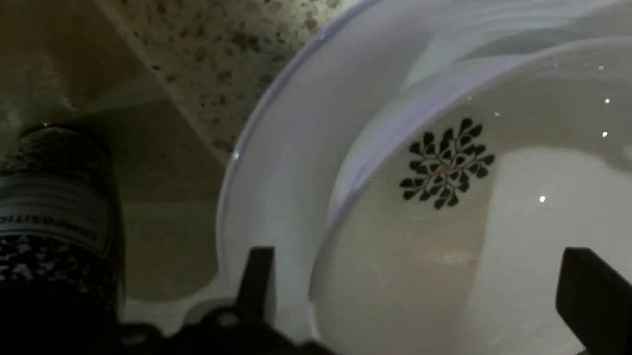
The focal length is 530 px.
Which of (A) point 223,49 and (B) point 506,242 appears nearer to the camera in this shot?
(A) point 223,49

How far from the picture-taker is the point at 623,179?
212 millimetres

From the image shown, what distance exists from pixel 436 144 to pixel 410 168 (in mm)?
14

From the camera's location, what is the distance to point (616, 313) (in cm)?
12.7

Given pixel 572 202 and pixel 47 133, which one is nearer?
pixel 572 202

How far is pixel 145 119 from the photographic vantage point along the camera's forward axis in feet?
1.09

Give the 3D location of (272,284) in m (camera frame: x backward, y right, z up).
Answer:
(-0.147, -0.012, -0.030)

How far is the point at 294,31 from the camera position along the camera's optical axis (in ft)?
0.60

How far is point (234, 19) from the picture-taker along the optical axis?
0.17 m

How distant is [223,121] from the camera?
0.628 ft

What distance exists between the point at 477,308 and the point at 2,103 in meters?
0.28

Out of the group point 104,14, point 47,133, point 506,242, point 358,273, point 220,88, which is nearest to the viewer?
point 104,14

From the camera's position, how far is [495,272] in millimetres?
233

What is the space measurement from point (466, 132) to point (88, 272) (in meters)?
0.16

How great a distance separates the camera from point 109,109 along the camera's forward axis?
1.070 ft

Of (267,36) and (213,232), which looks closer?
(267,36)

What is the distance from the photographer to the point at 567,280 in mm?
152

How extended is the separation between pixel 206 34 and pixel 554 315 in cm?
18.3

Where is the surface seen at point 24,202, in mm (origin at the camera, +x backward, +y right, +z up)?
(-233, -129, -11)

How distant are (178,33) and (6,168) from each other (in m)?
0.15

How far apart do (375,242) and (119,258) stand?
0.13m

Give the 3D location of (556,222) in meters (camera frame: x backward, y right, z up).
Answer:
(-0.226, 0.104, -0.019)

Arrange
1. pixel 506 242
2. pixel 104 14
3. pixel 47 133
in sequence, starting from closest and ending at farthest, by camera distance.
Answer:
1. pixel 104 14
2. pixel 506 242
3. pixel 47 133
